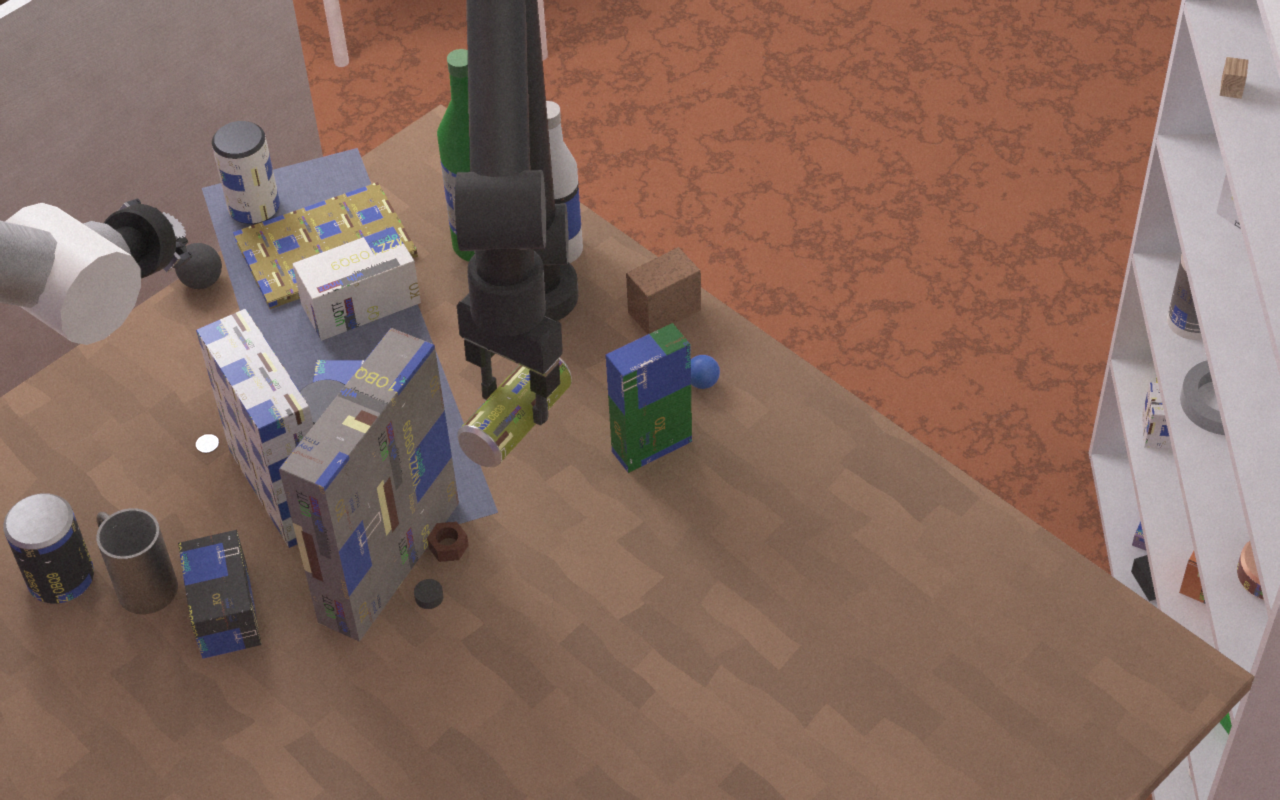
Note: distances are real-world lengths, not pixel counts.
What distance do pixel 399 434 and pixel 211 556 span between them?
26.5 centimetres

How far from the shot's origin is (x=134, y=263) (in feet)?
7.539

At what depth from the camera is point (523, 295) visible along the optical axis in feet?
6.709

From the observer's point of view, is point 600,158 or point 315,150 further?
point 600,158

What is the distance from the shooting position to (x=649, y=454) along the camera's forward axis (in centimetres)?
247.9

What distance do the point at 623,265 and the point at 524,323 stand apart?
0.632m

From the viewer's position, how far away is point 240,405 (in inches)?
90.72

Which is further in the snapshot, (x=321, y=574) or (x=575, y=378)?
(x=575, y=378)

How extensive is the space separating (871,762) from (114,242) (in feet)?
3.182

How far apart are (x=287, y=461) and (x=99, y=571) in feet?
1.249

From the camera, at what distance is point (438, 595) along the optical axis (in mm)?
2366

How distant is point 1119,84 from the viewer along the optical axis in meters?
4.072

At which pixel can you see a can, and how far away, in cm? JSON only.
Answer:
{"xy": [49, 548], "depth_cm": 231.3}

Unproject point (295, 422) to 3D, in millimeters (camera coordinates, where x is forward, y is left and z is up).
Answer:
(2290, 361, -24)

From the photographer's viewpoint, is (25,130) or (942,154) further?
(942,154)

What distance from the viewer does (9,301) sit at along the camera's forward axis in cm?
224.7

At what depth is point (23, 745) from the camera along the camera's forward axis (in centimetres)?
227.6

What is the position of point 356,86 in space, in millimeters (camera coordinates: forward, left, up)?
(4131, 536, 593)
